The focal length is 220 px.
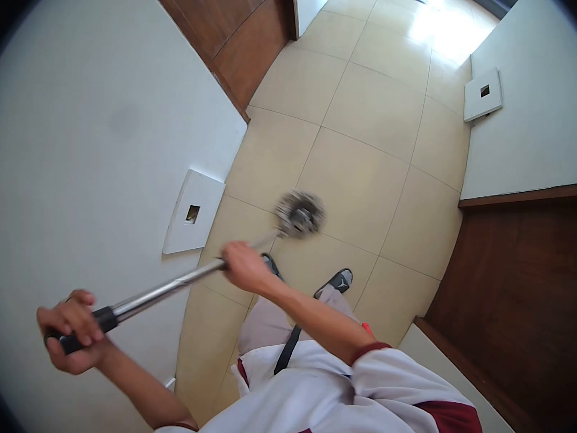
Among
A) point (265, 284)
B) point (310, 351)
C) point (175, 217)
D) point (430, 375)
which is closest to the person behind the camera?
point (430, 375)

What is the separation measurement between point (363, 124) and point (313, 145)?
13.40 inches

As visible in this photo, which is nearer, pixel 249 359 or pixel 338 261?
pixel 249 359

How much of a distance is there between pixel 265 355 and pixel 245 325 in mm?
183

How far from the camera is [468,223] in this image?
99.8cm

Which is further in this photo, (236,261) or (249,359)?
(249,359)

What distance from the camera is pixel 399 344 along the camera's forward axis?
44.64 inches

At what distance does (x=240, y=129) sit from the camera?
1208 mm

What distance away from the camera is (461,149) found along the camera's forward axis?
113.0 cm

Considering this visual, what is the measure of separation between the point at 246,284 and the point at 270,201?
830 millimetres

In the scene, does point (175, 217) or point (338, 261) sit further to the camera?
point (338, 261)

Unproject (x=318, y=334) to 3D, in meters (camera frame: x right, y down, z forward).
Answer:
(0.053, 0.212, 0.358)

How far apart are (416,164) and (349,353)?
119.2cm

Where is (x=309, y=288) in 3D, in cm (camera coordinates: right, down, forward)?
(11.3, 39.3, 117.5)

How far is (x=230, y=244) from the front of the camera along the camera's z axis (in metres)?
0.482

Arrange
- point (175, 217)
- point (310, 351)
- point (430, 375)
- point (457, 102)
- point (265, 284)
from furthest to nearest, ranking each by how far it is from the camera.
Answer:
point (457, 102) > point (175, 217) > point (310, 351) > point (265, 284) > point (430, 375)

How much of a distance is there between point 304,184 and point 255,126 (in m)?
0.478

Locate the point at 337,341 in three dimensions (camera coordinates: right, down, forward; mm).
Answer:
(83, 218, 337)

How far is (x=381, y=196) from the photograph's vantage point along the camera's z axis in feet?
3.849

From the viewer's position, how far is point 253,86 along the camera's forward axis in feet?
3.966

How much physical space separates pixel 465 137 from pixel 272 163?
1.376m

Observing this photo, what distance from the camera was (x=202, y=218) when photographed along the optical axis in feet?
3.729

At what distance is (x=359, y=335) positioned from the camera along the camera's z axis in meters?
0.320
